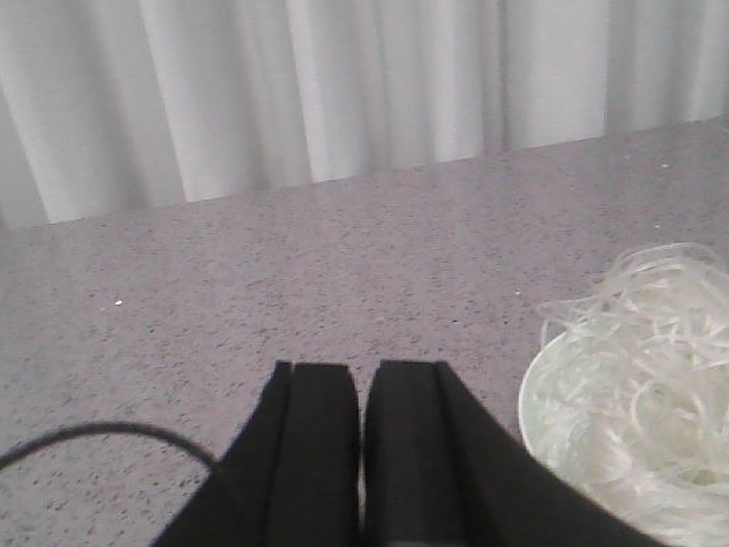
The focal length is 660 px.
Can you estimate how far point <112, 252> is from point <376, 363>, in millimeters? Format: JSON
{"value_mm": 299}
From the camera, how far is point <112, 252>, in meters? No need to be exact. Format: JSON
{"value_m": 0.58}
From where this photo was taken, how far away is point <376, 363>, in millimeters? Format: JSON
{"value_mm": 403}
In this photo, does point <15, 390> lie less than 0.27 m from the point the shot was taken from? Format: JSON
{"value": false}
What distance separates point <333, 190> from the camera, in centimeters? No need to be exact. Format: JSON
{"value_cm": 65}
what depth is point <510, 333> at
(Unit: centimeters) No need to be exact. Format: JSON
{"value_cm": 42}
